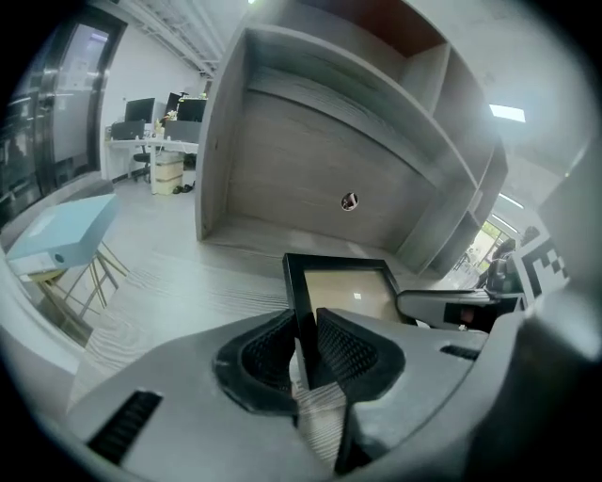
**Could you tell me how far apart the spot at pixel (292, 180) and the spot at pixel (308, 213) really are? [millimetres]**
Just about 97 millimetres.

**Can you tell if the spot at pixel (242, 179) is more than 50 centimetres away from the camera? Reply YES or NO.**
NO

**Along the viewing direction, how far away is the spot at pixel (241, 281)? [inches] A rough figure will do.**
It's about 7 inches away.

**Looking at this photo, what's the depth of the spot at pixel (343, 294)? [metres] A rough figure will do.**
About 0.14 metres from the camera.

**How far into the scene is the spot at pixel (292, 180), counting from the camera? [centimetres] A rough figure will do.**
Looks like 32 centimetres.

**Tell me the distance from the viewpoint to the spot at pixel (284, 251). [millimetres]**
284 millimetres, roughly.

